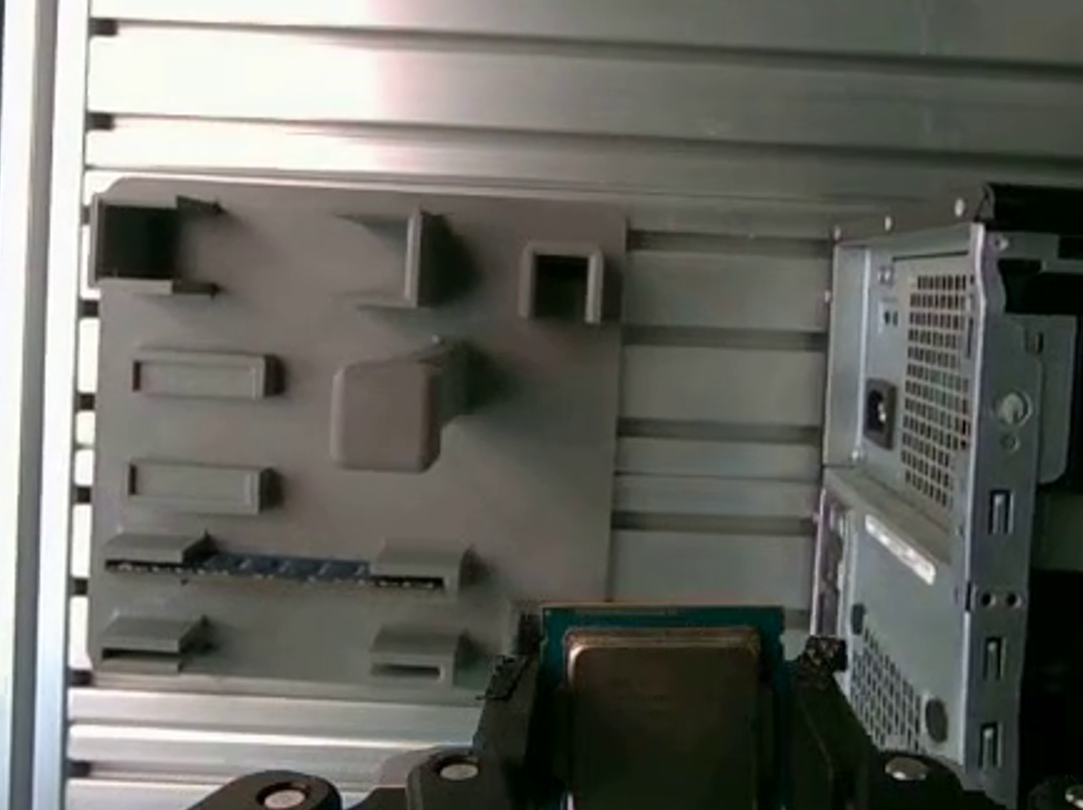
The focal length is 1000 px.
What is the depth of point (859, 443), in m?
0.404
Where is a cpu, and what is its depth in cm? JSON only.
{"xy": [661, 726], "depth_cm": 15.1}
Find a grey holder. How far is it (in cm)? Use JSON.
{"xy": [358, 431], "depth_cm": 27.5}
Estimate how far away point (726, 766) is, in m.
0.150
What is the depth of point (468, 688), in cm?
41.1
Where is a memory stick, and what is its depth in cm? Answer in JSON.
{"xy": [283, 566], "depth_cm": 41.2}
